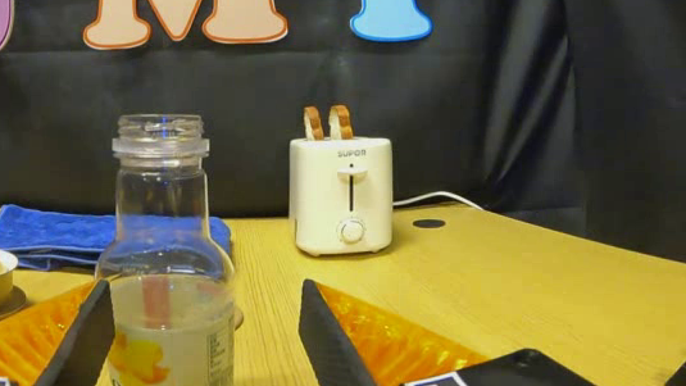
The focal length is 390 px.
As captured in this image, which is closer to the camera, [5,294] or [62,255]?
[5,294]

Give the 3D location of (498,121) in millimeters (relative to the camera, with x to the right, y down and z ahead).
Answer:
(362, -157, 801)

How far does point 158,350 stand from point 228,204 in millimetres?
603

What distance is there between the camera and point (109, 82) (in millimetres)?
555

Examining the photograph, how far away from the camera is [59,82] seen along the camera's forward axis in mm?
522

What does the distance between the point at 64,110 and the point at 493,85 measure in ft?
2.87

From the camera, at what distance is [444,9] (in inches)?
27.35

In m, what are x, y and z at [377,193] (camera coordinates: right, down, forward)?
(0.050, 0.001, 0.550)

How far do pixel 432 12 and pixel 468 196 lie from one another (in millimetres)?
451

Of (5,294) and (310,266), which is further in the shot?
(310,266)

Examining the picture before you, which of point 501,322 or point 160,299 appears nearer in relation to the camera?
point 160,299

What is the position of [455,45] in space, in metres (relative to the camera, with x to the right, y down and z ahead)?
(0.257, -0.321, 0.727)

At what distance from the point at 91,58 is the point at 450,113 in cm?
70.8

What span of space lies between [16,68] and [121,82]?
22.2 centimetres

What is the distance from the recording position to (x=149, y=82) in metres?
0.58

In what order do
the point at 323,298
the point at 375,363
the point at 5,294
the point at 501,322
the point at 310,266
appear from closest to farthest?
the point at 375,363
the point at 323,298
the point at 5,294
the point at 501,322
the point at 310,266

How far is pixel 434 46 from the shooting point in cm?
71.4

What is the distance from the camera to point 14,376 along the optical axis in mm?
60

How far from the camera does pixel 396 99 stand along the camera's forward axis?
2.391 feet

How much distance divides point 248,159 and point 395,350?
625mm

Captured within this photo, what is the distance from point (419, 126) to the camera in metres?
0.76

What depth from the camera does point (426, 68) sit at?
72.5cm

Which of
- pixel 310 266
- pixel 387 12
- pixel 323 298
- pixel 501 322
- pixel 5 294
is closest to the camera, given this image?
pixel 323 298
